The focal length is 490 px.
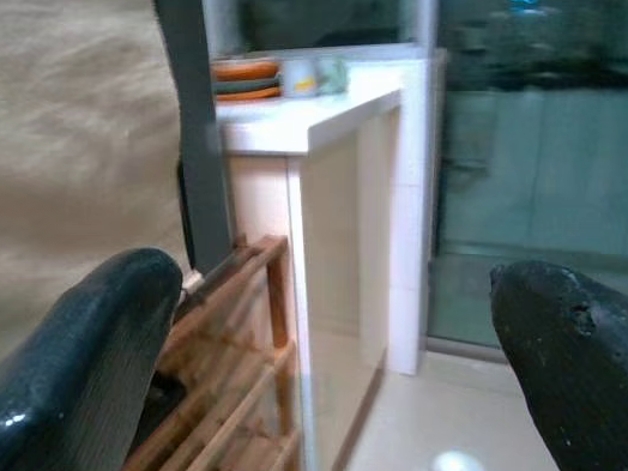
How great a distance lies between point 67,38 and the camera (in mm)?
337

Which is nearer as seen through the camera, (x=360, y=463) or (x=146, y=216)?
(x=146, y=216)

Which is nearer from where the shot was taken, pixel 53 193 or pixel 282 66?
pixel 53 193

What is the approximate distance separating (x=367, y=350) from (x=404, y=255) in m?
0.243

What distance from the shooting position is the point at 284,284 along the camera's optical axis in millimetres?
737

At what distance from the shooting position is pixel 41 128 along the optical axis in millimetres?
326

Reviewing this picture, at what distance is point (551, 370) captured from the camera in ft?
0.268

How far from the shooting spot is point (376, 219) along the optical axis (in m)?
1.004

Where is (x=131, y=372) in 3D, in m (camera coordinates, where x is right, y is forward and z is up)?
(-0.030, 0.077, -0.022)

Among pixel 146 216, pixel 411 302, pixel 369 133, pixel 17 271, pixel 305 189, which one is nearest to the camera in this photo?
pixel 17 271

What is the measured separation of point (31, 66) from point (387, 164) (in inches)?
31.48

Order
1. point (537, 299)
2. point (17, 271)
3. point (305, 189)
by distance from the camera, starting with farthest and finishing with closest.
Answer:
1. point (305, 189)
2. point (17, 271)
3. point (537, 299)

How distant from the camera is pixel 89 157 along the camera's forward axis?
0.366 meters

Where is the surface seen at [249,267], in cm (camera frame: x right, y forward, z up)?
(-8.5, 63.3, -4.3)

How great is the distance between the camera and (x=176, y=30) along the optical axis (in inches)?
17.77

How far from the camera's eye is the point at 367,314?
1022 millimetres

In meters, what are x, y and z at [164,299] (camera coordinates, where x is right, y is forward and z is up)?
(-0.029, 0.092, -0.012)

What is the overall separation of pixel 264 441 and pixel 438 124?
734 millimetres

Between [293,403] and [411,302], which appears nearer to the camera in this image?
[293,403]

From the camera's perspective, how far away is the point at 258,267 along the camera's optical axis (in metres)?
0.648

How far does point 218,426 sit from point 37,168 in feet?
1.479

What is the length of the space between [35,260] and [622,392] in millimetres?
365

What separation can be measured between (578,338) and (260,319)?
2.255ft
